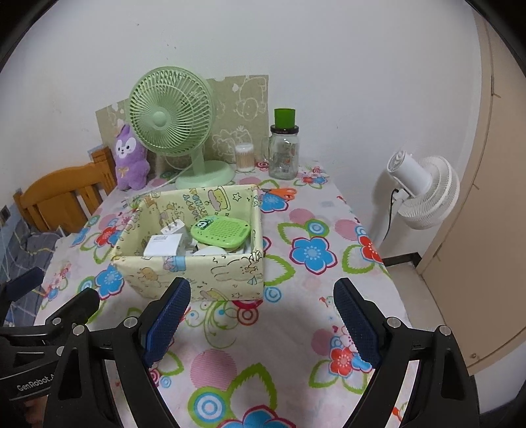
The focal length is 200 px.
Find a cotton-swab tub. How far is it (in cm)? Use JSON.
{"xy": [245, 158], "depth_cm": 55.1}
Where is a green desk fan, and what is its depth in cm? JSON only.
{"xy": [174, 128], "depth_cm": 35.3}
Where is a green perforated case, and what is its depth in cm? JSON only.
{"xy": [220, 232], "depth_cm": 29.9}
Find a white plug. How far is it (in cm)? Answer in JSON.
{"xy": [173, 227], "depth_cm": 31.8}
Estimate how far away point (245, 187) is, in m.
0.321
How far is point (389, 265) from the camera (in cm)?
115.0
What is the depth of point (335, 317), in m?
0.243
